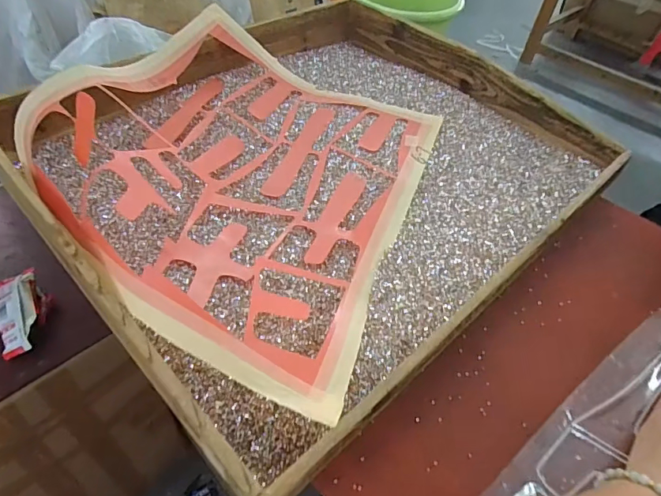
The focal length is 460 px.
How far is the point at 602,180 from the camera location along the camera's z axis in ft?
2.114

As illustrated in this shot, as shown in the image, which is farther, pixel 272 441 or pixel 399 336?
pixel 399 336

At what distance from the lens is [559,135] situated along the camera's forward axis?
745 mm

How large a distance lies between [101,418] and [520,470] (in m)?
0.638

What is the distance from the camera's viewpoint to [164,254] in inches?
19.73

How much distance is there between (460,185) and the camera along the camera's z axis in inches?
25.60

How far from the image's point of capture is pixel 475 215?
1.983 ft

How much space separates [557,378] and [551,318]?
0.262 ft

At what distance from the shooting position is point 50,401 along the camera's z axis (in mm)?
640

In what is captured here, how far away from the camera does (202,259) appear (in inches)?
19.96

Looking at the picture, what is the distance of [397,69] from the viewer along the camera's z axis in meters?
0.848

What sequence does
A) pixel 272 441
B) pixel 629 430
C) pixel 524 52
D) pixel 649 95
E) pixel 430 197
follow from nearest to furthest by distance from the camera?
1. pixel 272 441
2. pixel 629 430
3. pixel 430 197
4. pixel 649 95
5. pixel 524 52

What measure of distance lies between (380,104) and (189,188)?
1.161ft

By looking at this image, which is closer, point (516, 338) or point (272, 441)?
point (272, 441)

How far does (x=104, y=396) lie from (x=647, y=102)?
247.9cm

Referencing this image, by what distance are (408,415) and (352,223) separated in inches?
9.48

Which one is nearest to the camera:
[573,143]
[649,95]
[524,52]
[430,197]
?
[430,197]

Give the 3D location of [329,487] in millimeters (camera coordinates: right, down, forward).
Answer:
(-1, 206, 390)

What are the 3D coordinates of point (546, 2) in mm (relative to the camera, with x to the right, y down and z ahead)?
(1049, -1191, 2290)

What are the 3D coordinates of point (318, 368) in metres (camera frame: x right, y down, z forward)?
(-0.011, 0.109, 0.412)

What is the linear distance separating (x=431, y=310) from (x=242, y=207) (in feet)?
0.859

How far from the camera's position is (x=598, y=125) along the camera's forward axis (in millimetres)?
2364

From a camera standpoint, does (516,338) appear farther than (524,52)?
No
